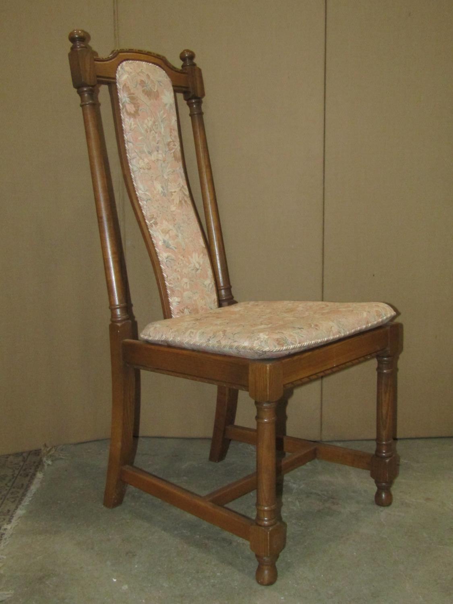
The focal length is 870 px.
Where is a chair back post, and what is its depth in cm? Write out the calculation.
Position in the image: (100, 177)
Opposite edges: (76, 29), (122, 322)
Apparent span = √((122 - 76)² + (322 - 29)²) = 297 px
Physical span ≈ 64.1 cm
Depth = focal length · physical span / apparent span = 870 · 64.1 / 297 = 187.8 cm
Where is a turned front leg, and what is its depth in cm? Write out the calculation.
Position in the image: (266, 499)
Opposite edges: (266, 403), (268, 584)
Apparent span = √((268 - 266)² + (584 - 403)²) = 181 px
Physical span ≈ 34.1 cm
Depth = focal length · physical span / apparent span = 870 · 34.1 / 181 = 163.9 cm
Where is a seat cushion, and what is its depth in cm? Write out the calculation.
Position in the image: (267, 327)
Opposite edges: (140, 336), (394, 316)
Apparent span = √((394 - 140)² + (336 - 316)²) = 255 px
Physical span ≈ 50.3 cm
Depth = focal length · physical span / apparent span = 870 · 50.3 / 255 = 171.6 cm
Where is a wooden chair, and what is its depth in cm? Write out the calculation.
Position in the image: (212, 309)
Opposite edges: (77, 29), (276, 575)
Apparent span = √((276 - 77)² + (575 - 29)²) = 581 px
Physical span ≈ 126.1 cm
Depth = focal length · physical span / apparent span = 870 · 126.1 / 581 = 188.8 cm
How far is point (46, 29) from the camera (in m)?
2.19
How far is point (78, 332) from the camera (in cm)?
232.3
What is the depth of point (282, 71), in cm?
222.8
